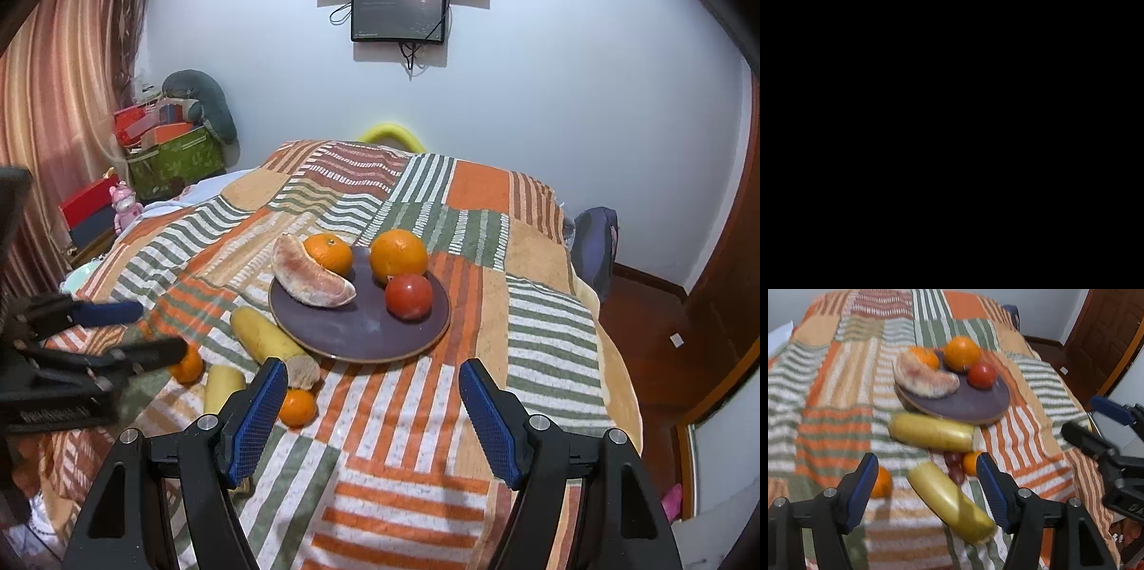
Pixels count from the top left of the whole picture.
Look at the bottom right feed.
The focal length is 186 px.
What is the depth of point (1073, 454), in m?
0.25
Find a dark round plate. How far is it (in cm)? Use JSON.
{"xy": [970, 404], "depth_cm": 28.5}
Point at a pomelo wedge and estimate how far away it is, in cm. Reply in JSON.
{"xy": [926, 378], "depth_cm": 26.4}
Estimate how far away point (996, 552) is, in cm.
15.2
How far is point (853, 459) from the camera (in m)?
0.21
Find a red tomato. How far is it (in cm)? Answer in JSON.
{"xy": [982, 375], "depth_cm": 29.5}
